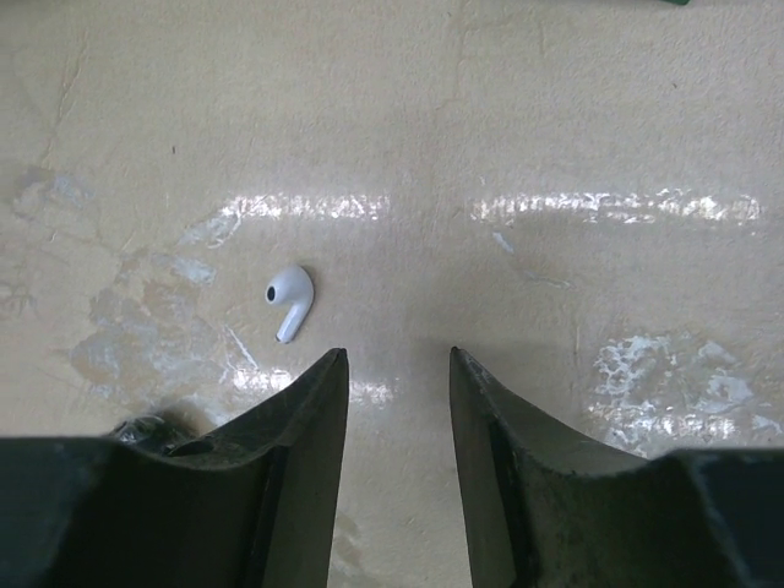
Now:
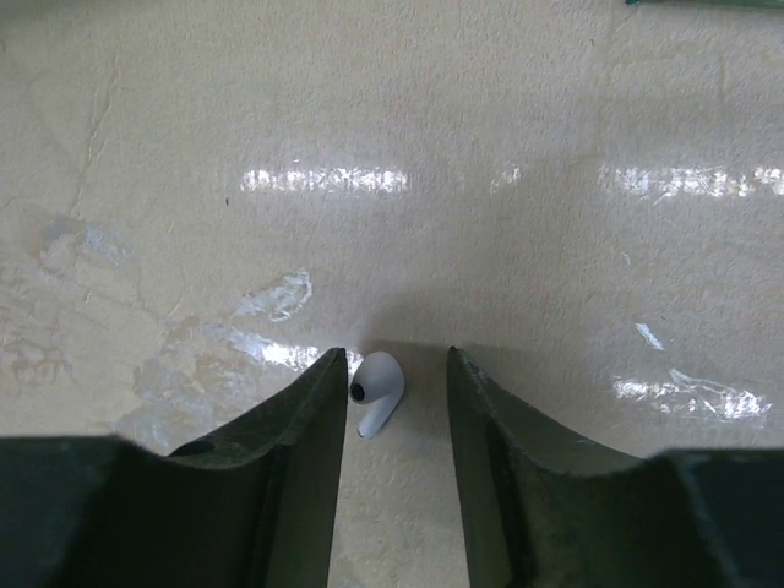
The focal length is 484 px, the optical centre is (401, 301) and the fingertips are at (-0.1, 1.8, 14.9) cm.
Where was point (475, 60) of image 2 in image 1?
[365, 30]
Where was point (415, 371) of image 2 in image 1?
[322, 282]
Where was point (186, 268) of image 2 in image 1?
[138, 207]
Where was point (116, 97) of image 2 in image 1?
[85, 65]
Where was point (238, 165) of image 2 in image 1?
[183, 118]
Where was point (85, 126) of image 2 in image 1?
[57, 90]
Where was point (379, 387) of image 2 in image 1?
[289, 291]
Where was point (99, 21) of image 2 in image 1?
[73, 3]
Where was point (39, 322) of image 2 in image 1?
[9, 262]
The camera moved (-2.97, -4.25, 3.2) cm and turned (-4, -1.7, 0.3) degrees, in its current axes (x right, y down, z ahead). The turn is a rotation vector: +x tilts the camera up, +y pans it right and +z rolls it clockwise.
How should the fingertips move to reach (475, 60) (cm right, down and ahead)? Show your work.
Match in image 1: (365, 30)
Lens distortion: small
With the camera's turn undone = (365, 30) rotated by (4, 1.7, -0.3) degrees = (377, -16)
Parallax in x = 377 - 475 = -98 px
Pixels from centre = 377 - 401 = -24 px
Depth = (focal length * move right - pixels from centre * move ahead) / parallax = (484 * (-2.97) - (-24) * 3.2) / (-98) = (-1437.48 - (-76.8)) / (-98) = -1360.68 / (-98) = 13.9 cm
Right of the camera = (x - centre x) * depth / focal length = (475 - 401) * 13.9 / 484 = 2.1 cm
Down from the camera = (y - centre y) * depth / focal length = (60 - 301) * 13.9 / 484 = -6.9 cm
Offset = (right, down, depth) - fingertips = (2.1, -6.9, 13.9) - (-0.1, 1.8, 14.9) = (2.2, -8.7, -1.0) cm
Is that point where the fingertips would close? no
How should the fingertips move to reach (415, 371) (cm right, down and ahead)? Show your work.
Match in image 1: (322, 282)
Lens distortion: small
With the camera's turn undone = (322, 282) rotated by (4, 1.7, -0.3) degrees = (336, 249)
Parallax in y = 249 - 371 = -122 px
Pixels from centre = 249 - 301 = -52 px
Depth = (focal length * move down - pixels from centre * move ahead) / parallax = (484 * (-4.25) - (-52) * 3.2) / (-122) = (-2057 - (-166.4)) / (-122) = -1890.6 / (-122) = 15.5 cm
Right of the camera = (x - centre x) * depth / focal length = (415 - 401) * 15.5 / 484 = 0.4 cm
Down from the camera = (y - centre y) * depth / focal length = (371 - 301) * 15.5 / 484 = 2.2 cm
Offset = (right, down, depth) - fingertips = (0.4, 2.2, 15.5) - (-0.1, 1.8, 14.9) = (0.5, 0.4, 0.6) cm
Is that point where the fingertips would close? yes
